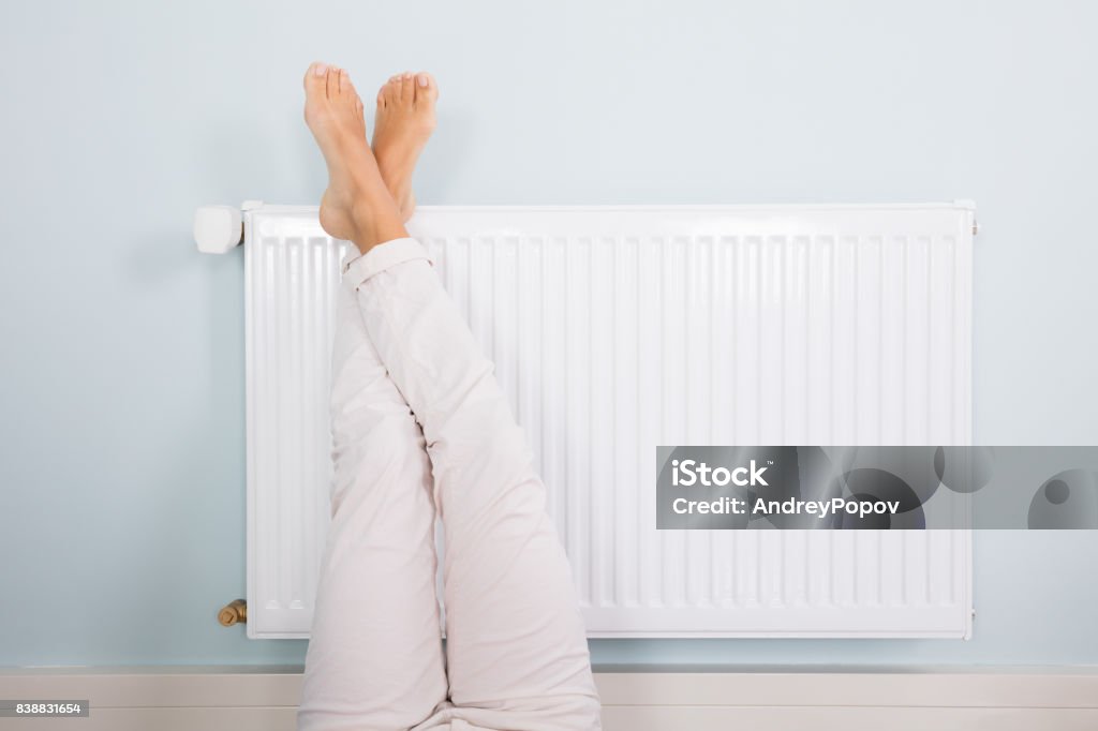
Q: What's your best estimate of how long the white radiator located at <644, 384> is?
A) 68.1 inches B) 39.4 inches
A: B
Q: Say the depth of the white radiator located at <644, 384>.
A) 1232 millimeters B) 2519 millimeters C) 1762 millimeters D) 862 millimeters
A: A
